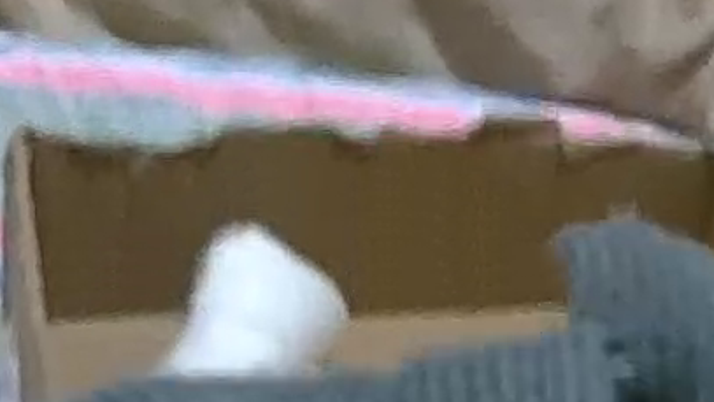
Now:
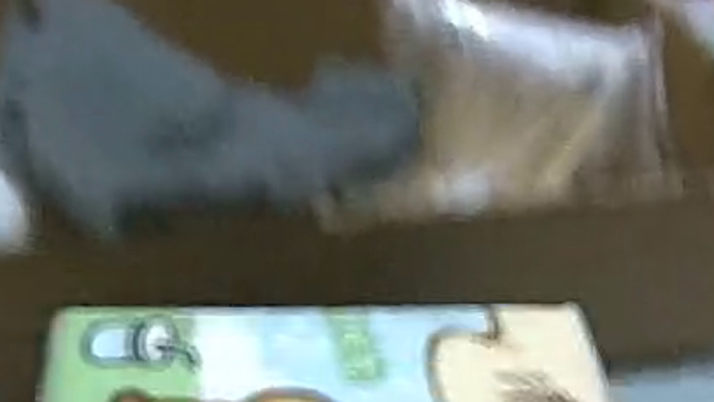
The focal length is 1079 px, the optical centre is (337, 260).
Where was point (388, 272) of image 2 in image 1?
out of view
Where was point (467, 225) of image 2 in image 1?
out of view
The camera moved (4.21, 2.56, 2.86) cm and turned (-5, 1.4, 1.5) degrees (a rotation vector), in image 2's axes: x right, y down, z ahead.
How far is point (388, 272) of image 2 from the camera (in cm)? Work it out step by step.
Match in image 1: out of view, so can't triangulate
Depth by eye ≈ 23.5 cm
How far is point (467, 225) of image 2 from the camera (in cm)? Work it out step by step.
Match in image 1: out of view, so can't triangulate
Depth by eye ≈ 23.4 cm
